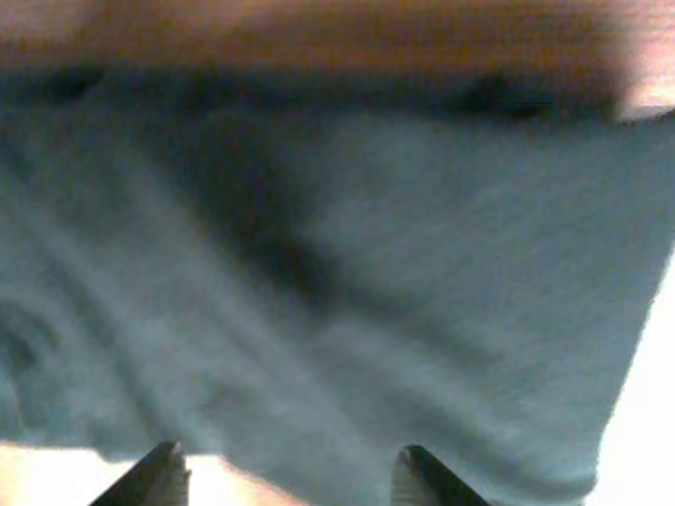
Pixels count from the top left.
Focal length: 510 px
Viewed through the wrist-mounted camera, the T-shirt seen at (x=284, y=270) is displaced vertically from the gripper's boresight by 0.5 cm up.
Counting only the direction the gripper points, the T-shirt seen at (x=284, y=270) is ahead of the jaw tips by 8.3 cm.
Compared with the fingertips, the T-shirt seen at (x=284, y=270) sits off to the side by 0.2 cm left.
